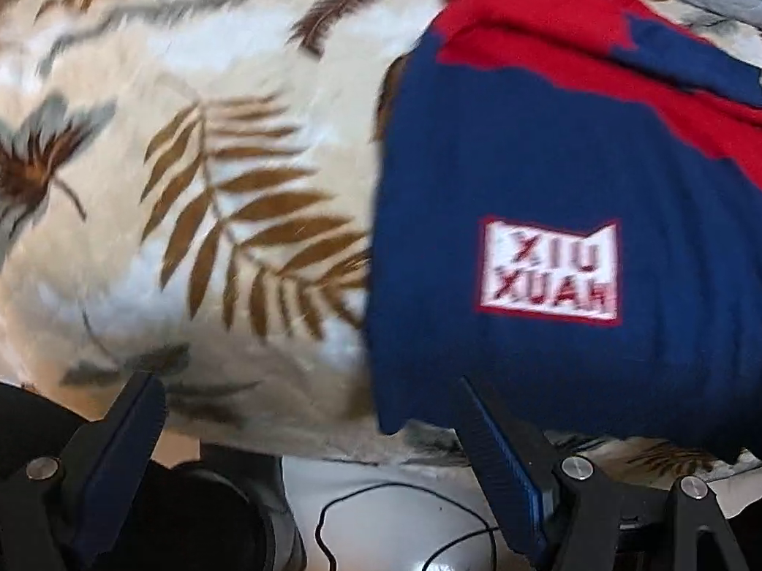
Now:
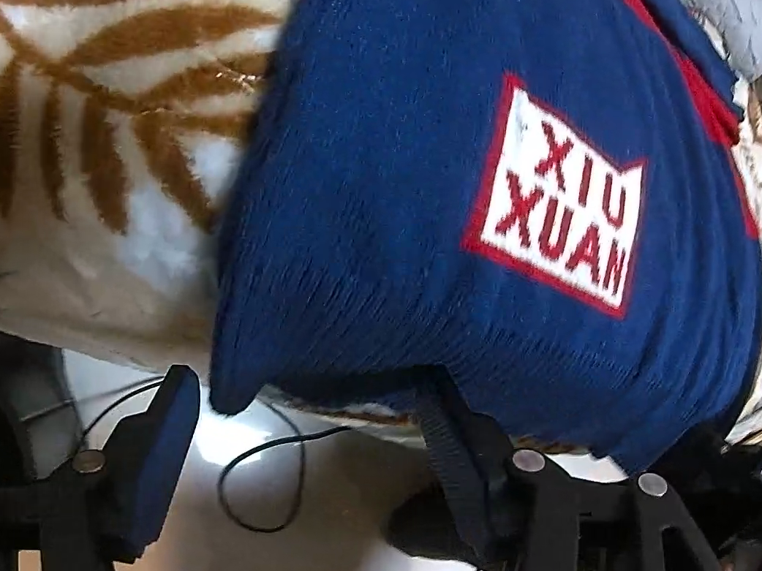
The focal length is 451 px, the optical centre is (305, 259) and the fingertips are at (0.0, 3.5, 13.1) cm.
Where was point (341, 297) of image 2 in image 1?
[423, 351]
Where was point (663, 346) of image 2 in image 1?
[671, 336]
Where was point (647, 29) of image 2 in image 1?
[626, 102]
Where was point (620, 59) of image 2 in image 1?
[589, 149]
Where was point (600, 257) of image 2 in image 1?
[580, 293]
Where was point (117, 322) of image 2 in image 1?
[325, 404]
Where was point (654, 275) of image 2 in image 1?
[644, 290]
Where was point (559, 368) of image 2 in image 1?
[585, 368]
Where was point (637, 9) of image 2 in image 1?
[617, 88]
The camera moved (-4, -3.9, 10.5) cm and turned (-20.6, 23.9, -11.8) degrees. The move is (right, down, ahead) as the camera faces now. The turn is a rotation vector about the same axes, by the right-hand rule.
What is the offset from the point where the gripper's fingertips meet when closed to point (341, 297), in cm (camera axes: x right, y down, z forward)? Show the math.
Same point in image 1: (423, 351)
Lens distortion: small
Without the rotation = (423, 351) rotated by (20.6, -23.9, 11.8) degrees = (227, 188)
Disparity in x = 227 - 341 = -114 px
Pixels from centre = 227 - 305 = -78 px
Depth = (focal length * move right - pixels from centre * move ahead) / disparity = (451 * (-4) - (-78) * 10.5) / (-114) = (-1804 - (-819)) / (-114) = -985 / (-114) = 8.6 cm
Right of the camera = (x - centre x) * depth / focal length = (341 - 305) * 8.6 / 451 = 0.7 cm
Down from the camera = (y - centre y) * depth / focal length = (297 - 259) * 8.6 / 451 = 0.7 cm
Offset = (right, down, depth) - fingertips = (0.7, 0.7, 8.6) - (0.0, 3.5, 13.1) = (0.7, -2.8, -4.5) cm
Between the fingers? no
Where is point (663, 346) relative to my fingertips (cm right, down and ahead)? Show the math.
Same point in image 1: (671, 336)
Lens distortion: significant, but it mostly cancels in the depth
Without the rotation = (671, 336) rotated by (20.6, -23.9, 11.8) degrees = (421, 214)
Disparity in x = 421 - 663 = -242 px
Pixels from centre = 421 - 305 = 116 px
Depth = (focal length * move right - pixels from centre * move ahead) / disparity = (451 * (-4) - 116 * 10.5) / (-242) = (-1804 - 1218) / (-242) = -3022 / (-242) = 12.5 cm
Right of the camera: about 13.2 cm
Down from the camera: about 3.2 cm
Offset = (right, down, depth) - fingertips = (13.2, 3.2, 12.5) - (0.0, 3.5, 13.1) = (13.2, -0.3, -0.6) cm
Between the fingers? no
